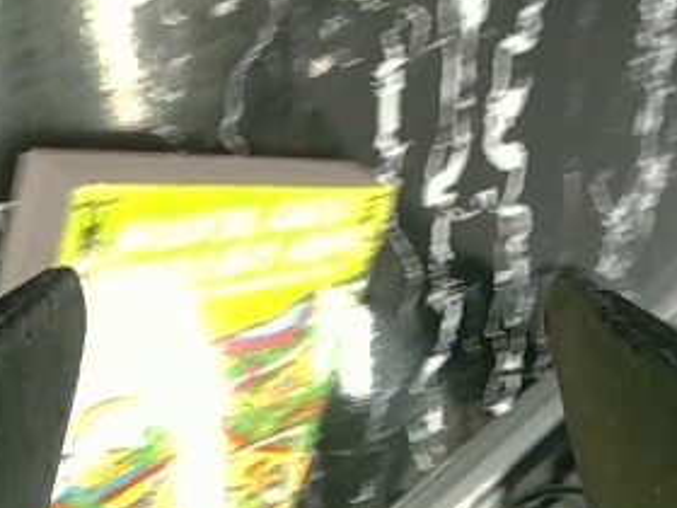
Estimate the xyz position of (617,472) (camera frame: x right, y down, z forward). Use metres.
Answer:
(0.034, 0.027, 0.119)

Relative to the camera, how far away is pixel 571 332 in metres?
0.139

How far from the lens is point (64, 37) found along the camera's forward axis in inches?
9.40

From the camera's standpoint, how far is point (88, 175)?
241mm

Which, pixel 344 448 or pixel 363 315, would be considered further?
pixel 344 448

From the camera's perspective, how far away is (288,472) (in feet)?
1.177

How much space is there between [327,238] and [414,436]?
18.9cm

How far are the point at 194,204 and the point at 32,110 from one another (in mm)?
51

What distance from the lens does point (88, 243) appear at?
9.54 inches

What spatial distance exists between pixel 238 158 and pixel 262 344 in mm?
62

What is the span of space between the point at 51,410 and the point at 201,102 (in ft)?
0.541

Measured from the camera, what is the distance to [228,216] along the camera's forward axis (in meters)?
0.275

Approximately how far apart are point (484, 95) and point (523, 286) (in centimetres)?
13.4

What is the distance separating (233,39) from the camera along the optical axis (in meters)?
0.279

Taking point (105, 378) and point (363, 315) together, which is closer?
point (105, 378)

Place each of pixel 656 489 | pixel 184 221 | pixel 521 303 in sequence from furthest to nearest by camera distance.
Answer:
pixel 521 303 → pixel 184 221 → pixel 656 489

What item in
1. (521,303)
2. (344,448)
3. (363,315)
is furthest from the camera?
(521,303)

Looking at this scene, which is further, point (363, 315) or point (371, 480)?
point (371, 480)

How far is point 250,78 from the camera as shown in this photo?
29.1 cm

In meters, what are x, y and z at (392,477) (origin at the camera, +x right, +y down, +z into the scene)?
(0.027, 0.108, 0.473)

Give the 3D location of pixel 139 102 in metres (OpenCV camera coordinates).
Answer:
(-0.057, -0.043, 0.265)

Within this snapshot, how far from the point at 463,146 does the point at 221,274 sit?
0.487 ft

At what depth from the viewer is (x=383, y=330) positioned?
1.344 feet
